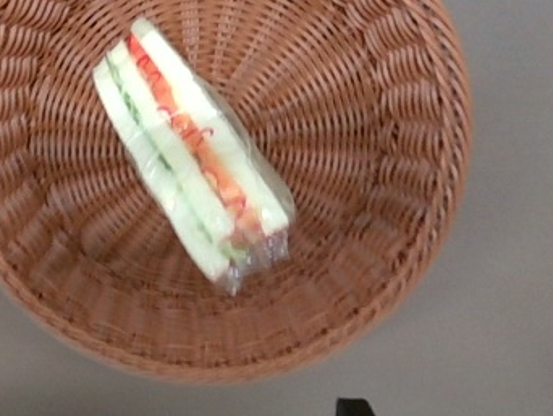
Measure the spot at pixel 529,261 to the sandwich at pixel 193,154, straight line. 262mm
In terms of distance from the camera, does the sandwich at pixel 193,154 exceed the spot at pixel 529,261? Nope
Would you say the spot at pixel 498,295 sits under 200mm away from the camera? Nope
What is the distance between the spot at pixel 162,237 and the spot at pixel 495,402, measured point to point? 275mm
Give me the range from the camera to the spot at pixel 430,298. 449mm
